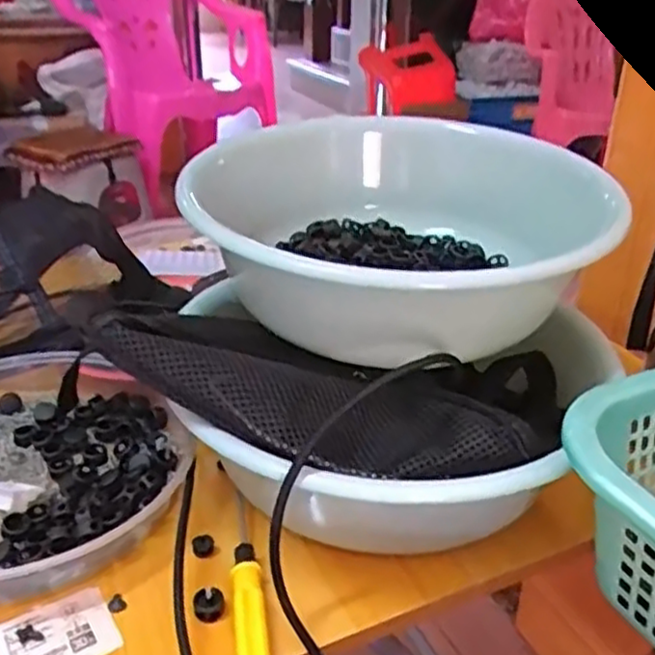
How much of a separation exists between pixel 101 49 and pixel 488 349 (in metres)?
2.335

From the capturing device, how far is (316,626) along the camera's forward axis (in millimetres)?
403

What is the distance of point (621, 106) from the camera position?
661mm

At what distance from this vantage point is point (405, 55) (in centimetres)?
274.0

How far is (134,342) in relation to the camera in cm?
39.4

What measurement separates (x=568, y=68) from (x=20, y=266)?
231.0 centimetres

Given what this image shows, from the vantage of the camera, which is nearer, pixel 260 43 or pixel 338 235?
pixel 338 235

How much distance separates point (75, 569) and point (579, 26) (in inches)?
105.77

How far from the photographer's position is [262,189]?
613 millimetres

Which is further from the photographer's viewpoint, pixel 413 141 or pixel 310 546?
pixel 413 141

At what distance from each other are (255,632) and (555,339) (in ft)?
0.913

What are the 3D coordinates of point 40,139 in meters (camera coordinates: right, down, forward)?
(-0.955, -0.627, 2.388)

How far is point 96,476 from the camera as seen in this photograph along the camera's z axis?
1.597 feet

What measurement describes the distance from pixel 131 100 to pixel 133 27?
0.415 m

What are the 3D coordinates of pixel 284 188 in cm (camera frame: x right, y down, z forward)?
(-3.8, -12.2, 62.8)

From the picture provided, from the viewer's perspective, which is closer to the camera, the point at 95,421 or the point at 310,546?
the point at 310,546

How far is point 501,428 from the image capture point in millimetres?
404

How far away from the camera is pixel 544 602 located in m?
0.975

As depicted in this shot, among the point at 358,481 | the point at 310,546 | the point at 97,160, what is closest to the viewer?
the point at 358,481

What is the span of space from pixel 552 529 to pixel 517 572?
0.035 metres

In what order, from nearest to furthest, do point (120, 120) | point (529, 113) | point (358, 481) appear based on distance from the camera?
point (358, 481) < point (120, 120) < point (529, 113)

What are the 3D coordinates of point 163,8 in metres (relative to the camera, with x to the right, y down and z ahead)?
(-0.611, -1.190, 2.670)

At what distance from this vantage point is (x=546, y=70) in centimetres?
241.9
